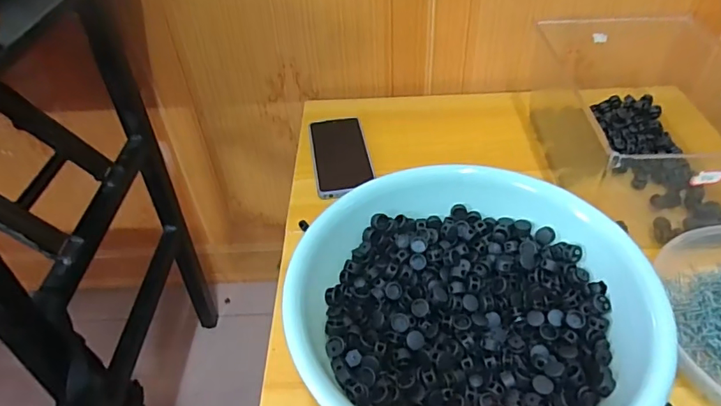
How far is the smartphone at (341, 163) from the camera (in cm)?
68.9
